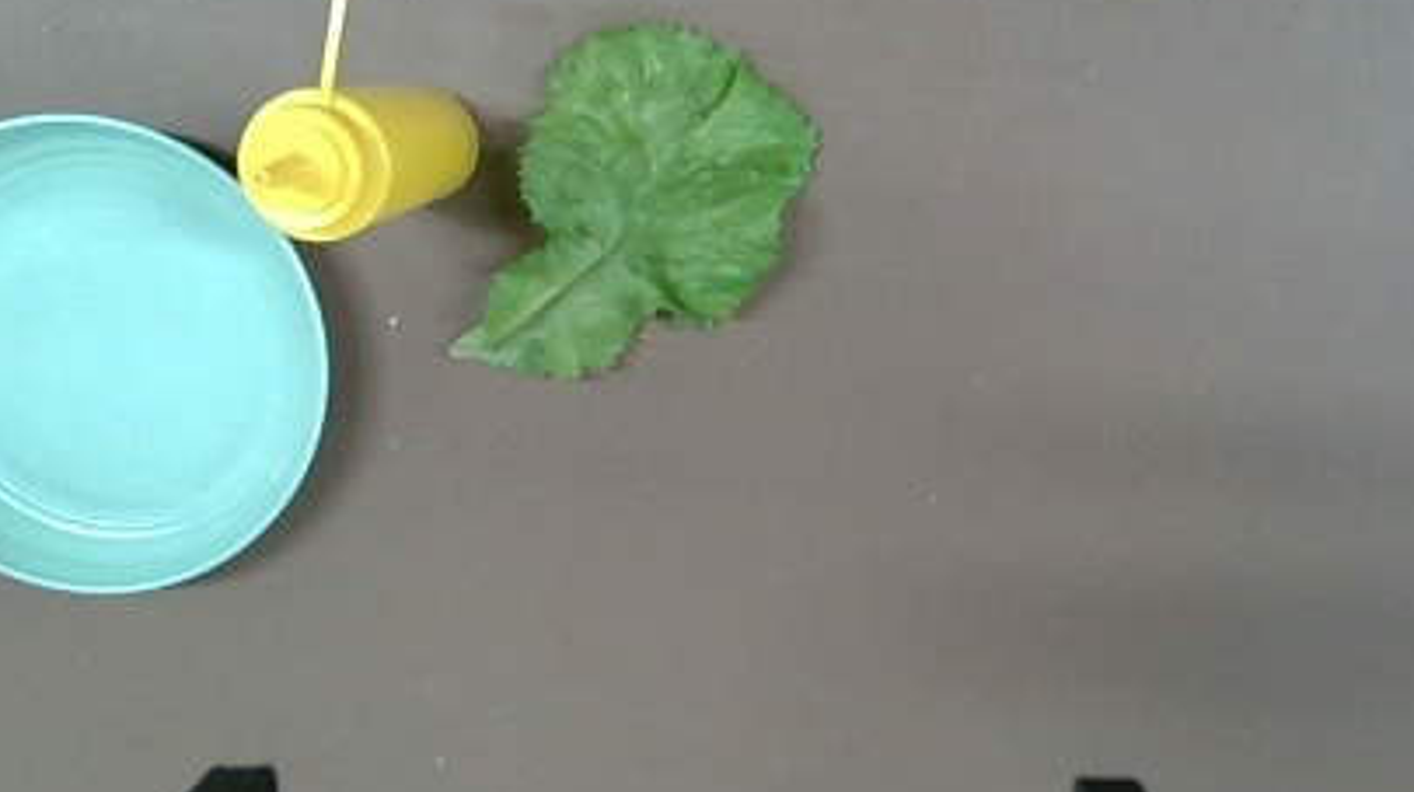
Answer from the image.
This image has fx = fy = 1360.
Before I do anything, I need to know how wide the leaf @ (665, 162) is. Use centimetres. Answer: Approximately 10.6 centimetres
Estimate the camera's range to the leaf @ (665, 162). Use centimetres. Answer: Approximately 54.3 centimetres
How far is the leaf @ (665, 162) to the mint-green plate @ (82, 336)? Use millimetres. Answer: Approximately 255 millimetres
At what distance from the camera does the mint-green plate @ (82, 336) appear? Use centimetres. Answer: Approximately 55.9 centimetres
